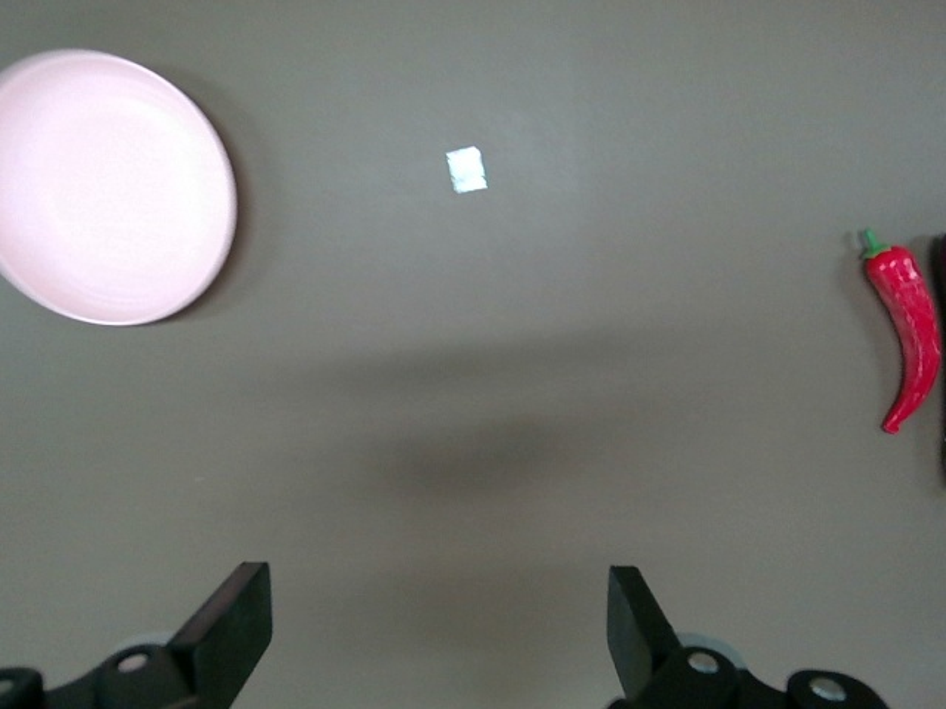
Forward distance along the tool axis, fingertips to the pale pink plate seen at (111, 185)?
29.8cm
Tell me which way, left or right, the TCP should go for the pale pink plate.
Left
